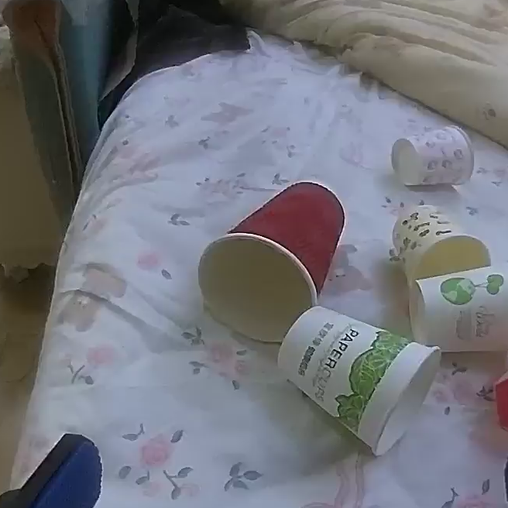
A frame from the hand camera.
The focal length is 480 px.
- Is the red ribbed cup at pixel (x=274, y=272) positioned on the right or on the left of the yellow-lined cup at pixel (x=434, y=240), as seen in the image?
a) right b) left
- b) left
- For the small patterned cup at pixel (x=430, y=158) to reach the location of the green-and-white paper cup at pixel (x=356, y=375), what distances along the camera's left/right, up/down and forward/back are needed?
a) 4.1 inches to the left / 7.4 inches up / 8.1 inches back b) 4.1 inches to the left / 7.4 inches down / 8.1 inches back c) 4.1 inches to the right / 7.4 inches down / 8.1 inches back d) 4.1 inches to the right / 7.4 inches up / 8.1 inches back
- b) 4.1 inches to the left / 7.4 inches down / 8.1 inches back
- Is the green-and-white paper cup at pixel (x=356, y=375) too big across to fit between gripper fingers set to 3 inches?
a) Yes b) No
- b) No
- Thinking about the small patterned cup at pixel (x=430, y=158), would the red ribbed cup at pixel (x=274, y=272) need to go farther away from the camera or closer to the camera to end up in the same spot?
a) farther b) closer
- a) farther
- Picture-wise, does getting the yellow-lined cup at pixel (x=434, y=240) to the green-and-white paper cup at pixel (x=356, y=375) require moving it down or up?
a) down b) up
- a) down
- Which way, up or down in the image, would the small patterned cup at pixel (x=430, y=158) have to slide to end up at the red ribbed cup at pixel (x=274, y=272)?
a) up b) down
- b) down
